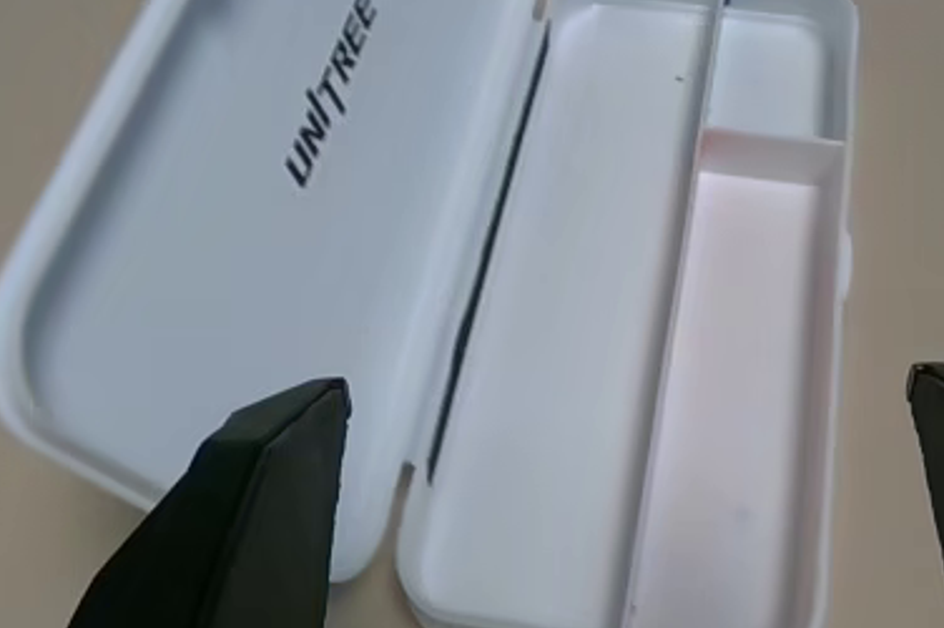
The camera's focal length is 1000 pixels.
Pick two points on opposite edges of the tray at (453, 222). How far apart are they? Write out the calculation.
Actual size ≈ 15.8 cm
Endpoints: (125, 46), (835, 427)
Size in pixels = √((835 - 125)² + (427 - 46)²) = 806 px
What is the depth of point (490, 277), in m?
0.240
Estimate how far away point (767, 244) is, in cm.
24.7
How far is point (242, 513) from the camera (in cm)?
8.9
